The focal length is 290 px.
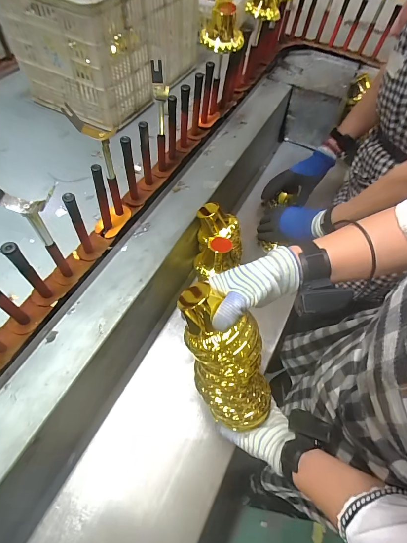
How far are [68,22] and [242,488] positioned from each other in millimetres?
1363

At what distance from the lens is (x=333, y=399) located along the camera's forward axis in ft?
1.44

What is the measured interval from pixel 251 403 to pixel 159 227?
0.38m

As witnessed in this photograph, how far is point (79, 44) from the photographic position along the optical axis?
0.61 meters

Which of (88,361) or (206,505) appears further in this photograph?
(206,505)

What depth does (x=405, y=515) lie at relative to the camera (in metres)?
0.29

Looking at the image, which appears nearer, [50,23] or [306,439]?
[306,439]

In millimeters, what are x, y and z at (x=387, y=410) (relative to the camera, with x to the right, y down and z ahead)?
(168, 128, 269)

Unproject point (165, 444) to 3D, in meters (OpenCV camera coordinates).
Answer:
(-0.082, 0.367, 0.611)

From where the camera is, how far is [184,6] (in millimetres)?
741

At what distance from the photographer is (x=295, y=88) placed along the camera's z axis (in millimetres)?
942

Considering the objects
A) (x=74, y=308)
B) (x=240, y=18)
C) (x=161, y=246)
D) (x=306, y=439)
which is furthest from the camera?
(x=240, y=18)

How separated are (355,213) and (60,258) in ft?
1.80

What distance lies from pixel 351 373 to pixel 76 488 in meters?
0.52

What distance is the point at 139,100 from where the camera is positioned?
80.3 cm

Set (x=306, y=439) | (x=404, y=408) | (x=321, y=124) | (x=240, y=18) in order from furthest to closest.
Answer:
1. (x=321, y=124)
2. (x=240, y=18)
3. (x=306, y=439)
4. (x=404, y=408)

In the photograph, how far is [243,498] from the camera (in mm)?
983

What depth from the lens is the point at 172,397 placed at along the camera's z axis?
0.66 metres

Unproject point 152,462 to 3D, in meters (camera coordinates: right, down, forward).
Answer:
(-0.104, 0.389, 0.586)

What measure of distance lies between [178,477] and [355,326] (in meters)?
0.43

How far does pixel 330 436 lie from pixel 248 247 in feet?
1.71

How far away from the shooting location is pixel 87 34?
586 millimetres

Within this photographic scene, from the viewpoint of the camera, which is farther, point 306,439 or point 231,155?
point 231,155
